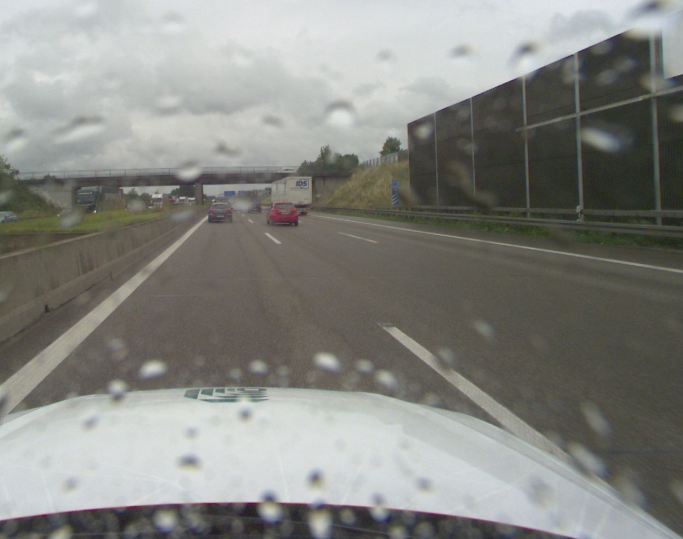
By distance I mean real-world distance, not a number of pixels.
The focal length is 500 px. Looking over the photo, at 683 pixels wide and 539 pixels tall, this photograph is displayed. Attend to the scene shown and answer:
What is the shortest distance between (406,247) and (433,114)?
20.8m

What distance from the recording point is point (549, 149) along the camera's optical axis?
79.3 feet

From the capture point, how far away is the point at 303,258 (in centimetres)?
1372

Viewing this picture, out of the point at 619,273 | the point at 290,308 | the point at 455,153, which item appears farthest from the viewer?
the point at 455,153

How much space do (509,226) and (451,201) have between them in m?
8.20

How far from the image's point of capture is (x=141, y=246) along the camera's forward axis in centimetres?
1337

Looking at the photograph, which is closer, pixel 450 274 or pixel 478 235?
pixel 450 274

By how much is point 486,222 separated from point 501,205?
162cm

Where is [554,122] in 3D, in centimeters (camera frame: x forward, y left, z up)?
(2312, -851, 617)

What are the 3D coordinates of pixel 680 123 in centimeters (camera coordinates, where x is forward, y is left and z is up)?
(1806, -1007, 461)

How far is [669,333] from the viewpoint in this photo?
681 centimetres

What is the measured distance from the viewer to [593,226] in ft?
66.0

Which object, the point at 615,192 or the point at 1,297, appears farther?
the point at 615,192

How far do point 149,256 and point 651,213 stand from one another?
49.8 ft

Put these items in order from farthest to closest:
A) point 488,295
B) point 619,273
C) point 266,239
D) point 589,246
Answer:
point 266,239 > point 589,246 > point 619,273 > point 488,295

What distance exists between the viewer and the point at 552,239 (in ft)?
69.6

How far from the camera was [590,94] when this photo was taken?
2143 cm

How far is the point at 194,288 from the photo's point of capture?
347 inches

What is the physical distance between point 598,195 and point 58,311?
2057cm

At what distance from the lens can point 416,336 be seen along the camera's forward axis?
20.3ft

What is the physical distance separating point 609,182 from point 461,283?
13719 mm

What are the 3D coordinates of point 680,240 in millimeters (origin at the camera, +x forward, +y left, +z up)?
(18044, -9713, 1065)

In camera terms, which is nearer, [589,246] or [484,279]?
[484,279]
